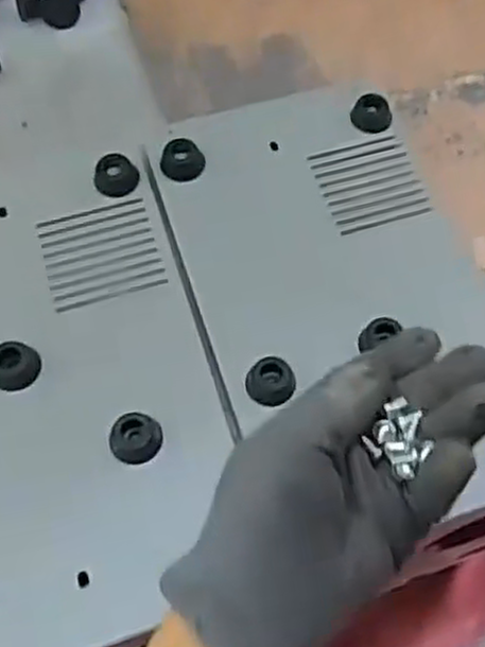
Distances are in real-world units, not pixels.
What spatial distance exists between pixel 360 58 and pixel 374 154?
0.299 ft

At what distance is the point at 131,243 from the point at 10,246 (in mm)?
64

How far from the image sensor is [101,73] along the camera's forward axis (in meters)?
0.533

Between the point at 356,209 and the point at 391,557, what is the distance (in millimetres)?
220

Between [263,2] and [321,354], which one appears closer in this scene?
[321,354]

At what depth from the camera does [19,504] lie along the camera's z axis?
15.70 inches

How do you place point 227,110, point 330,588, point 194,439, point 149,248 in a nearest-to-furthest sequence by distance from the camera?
point 330,588, point 194,439, point 149,248, point 227,110

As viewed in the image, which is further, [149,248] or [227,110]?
[227,110]

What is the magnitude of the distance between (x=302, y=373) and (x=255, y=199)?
11.1 cm

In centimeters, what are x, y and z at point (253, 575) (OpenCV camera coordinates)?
(0.4, 8.6, 28.4)

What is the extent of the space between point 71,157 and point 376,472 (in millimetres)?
278

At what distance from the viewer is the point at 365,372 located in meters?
0.332

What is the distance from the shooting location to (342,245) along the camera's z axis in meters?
0.455

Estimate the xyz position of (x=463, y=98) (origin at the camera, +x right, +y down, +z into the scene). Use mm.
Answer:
(145, -148, 525)

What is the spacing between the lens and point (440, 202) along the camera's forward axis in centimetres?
48.3

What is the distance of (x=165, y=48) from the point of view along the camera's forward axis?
0.543 metres

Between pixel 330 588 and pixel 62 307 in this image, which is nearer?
pixel 330 588

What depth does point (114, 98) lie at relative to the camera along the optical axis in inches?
20.58

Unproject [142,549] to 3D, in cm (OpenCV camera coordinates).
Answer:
(-4.5, 10.4, 38.9)

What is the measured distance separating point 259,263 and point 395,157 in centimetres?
11.4

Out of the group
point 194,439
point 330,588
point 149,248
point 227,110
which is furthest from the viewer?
point 227,110

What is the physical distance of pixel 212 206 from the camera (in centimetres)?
46.8

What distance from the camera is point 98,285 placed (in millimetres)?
448
